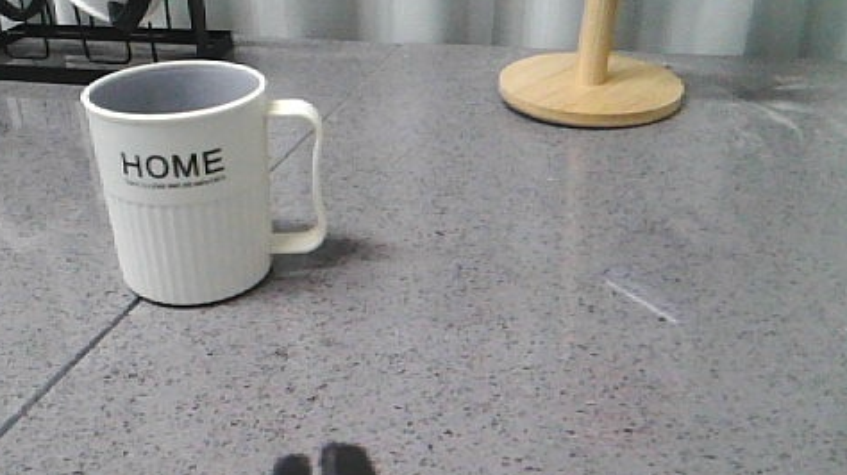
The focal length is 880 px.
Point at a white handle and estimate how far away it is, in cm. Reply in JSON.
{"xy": [285, 241], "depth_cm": 44.0}
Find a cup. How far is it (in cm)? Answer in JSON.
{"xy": [177, 129], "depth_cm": 36.8}
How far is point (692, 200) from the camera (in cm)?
49.1
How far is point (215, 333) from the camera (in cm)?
39.7
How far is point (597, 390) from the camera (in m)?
0.35
